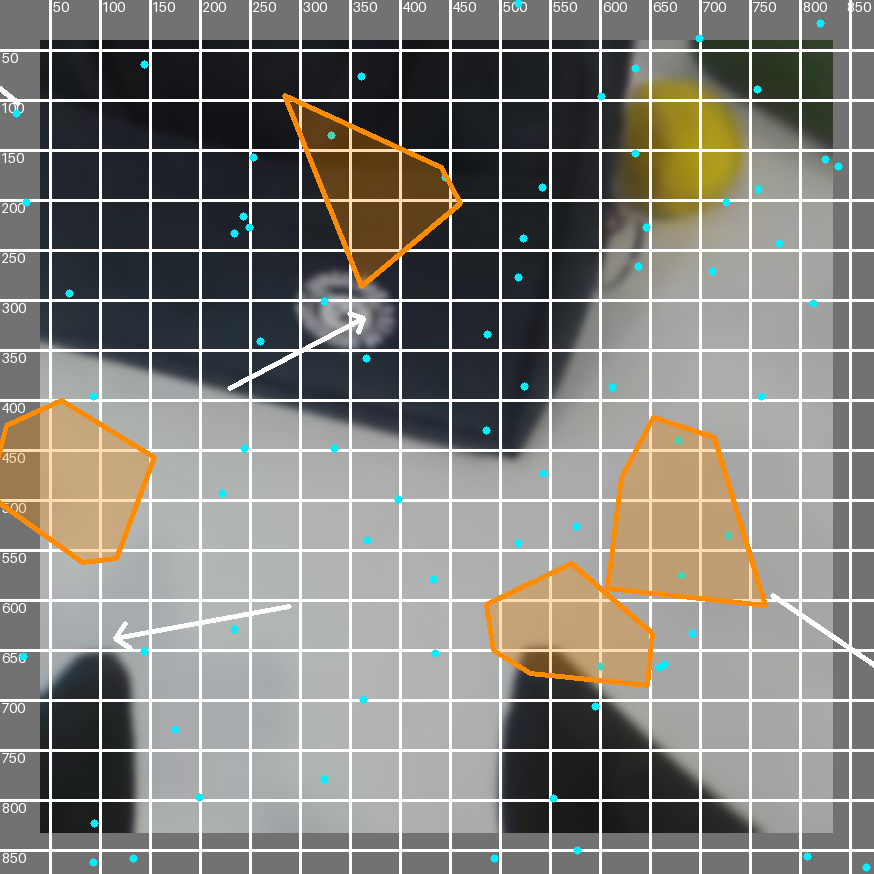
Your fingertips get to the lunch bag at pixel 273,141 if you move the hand 0.011 meters to the left, 0.029 meters up and 0.259 meters forward.
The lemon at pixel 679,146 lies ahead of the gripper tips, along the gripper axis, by 0.395 meters.
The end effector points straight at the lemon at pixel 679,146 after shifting 0.156 meters to the right and 0.010 meters up.
